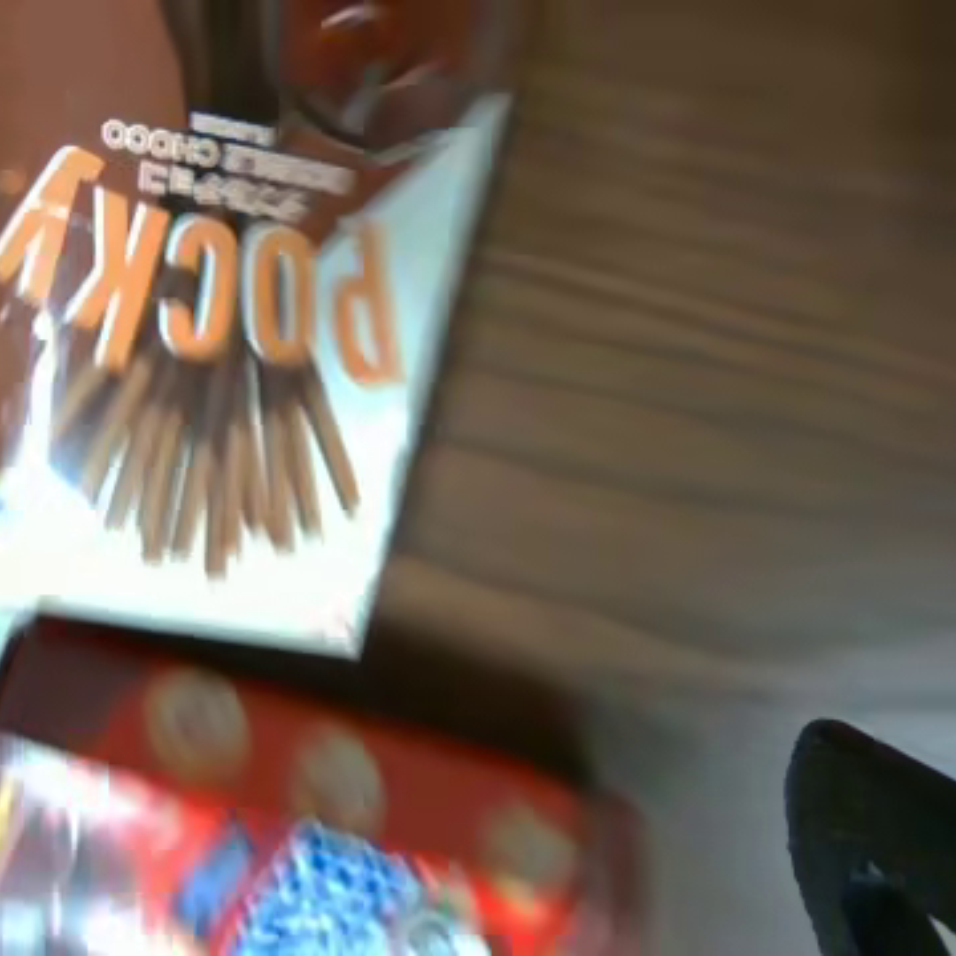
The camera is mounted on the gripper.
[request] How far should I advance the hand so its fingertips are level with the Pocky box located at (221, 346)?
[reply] 5.9 cm.
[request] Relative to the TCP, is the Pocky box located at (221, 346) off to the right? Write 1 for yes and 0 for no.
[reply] 0
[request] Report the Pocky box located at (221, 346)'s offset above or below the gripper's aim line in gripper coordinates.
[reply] Up 3.3 cm.
